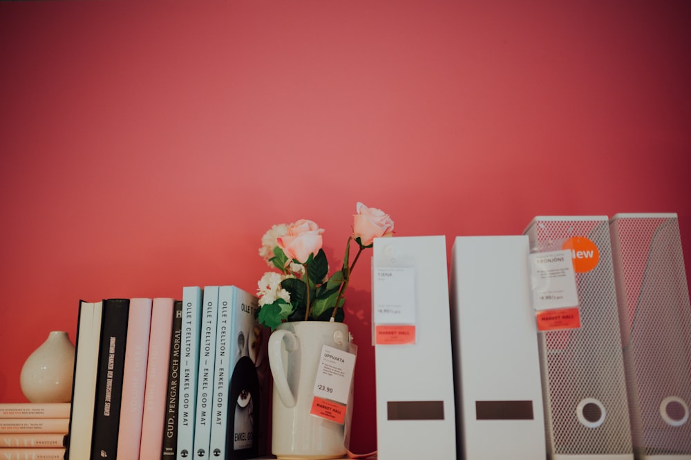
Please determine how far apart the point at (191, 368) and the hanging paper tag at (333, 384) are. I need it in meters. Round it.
0.2 meters.

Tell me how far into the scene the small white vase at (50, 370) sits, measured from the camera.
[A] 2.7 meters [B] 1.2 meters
B

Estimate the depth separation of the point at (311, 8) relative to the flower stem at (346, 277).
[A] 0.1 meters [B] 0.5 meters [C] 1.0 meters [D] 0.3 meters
D

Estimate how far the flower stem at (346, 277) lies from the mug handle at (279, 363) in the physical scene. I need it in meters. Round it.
0.2 meters.

